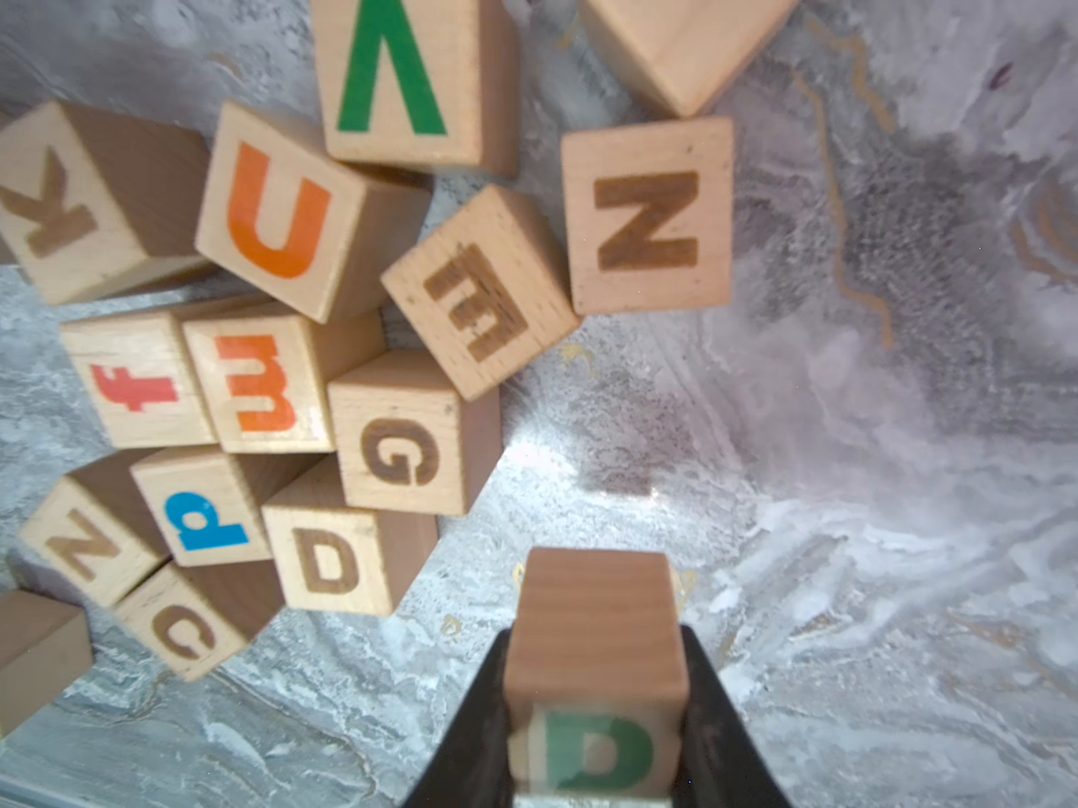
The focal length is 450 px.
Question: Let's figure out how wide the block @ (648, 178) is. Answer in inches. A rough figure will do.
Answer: 1 inch

